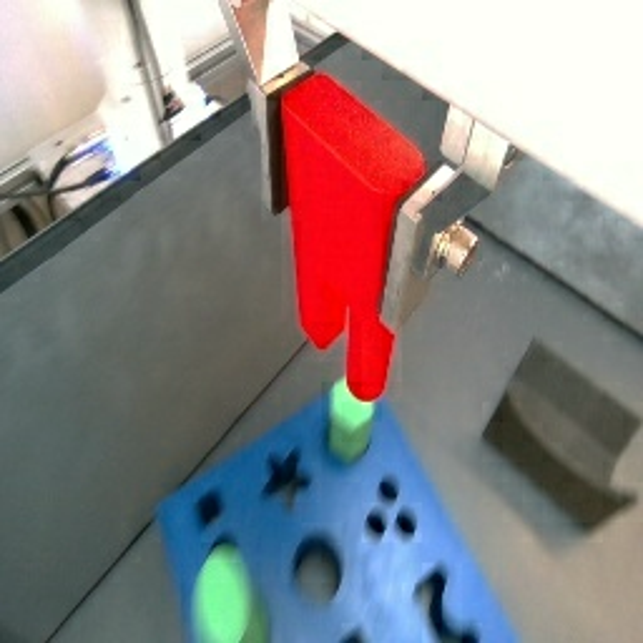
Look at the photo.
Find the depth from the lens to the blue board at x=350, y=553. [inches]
13.2 inches.
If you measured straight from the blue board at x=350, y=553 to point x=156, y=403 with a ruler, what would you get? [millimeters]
215 millimeters.
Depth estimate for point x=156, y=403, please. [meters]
0.392 meters.
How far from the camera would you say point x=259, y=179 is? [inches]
17.8 inches.
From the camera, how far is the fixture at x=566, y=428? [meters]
0.433 meters.
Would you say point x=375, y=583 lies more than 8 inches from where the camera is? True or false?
True.
